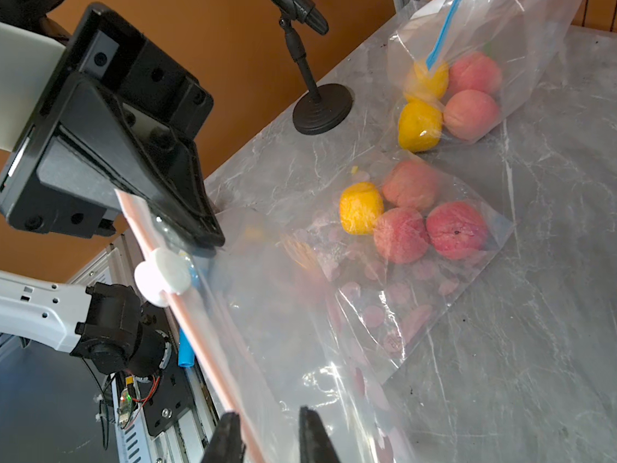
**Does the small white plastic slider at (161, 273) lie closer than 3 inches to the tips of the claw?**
Yes.

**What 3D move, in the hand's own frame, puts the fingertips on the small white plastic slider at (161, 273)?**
1.4 inches to the left / 0.8 inches up / 1.5 inches forward.

